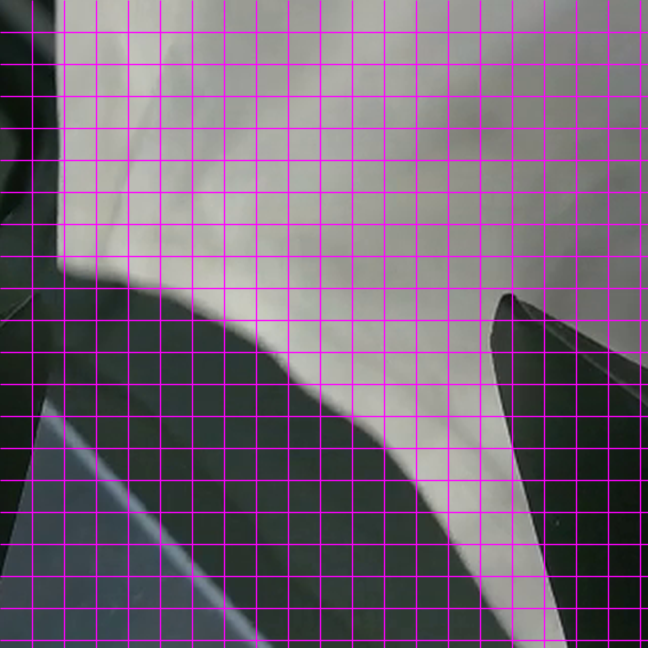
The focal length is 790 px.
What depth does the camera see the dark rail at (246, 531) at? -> 25.7 cm.
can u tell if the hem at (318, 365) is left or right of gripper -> Right.
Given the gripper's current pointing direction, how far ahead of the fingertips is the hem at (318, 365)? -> 2.2 cm.
